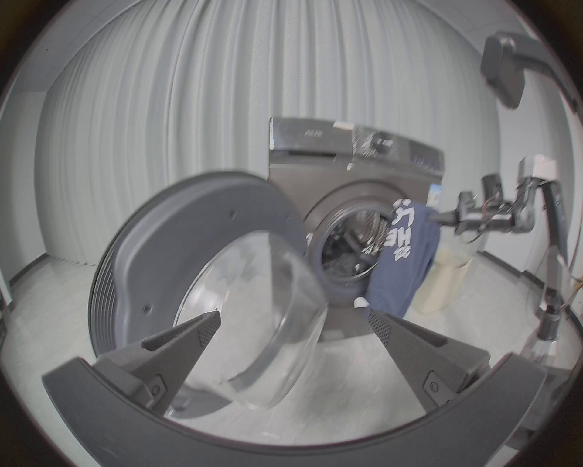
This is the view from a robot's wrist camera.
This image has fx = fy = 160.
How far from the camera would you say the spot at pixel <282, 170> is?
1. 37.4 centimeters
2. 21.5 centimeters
1
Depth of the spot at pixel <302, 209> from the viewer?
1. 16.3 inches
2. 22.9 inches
1
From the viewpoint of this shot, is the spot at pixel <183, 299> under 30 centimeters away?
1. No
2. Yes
2
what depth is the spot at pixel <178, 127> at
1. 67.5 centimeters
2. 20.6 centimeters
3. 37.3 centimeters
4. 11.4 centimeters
1
